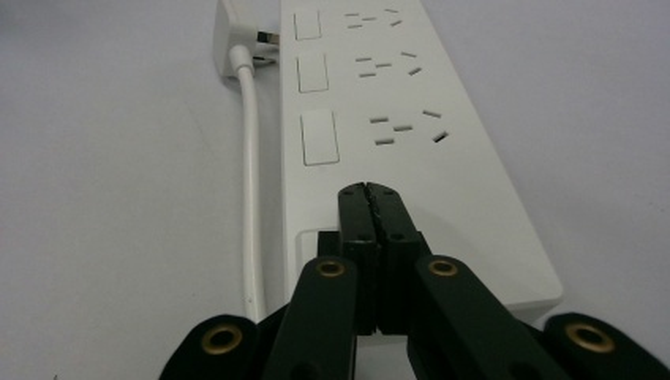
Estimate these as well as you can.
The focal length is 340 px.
Query: Which has the lower depth value, the spot at <436, 228> or the spot at <231, 184>?
Result: the spot at <436, 228>
Query: Does the spot at <631, 83> lie farther from the camera than the spot at <579, 197>? (Y/N)
Result: Y
Query: Let me check the distance from the spot at <264, 94> to the spot at <231, 184>. Measure in mm.
Result: 65 mm
Query: How far from the spot at <631, 83> is the spot at <381, 235>? Measure in mm.
Result: 203 mm
Query: Check whether the spot at <492, 173> lies at a greater depth than the spot at <381, 235>. (Y/N)
Result: Y
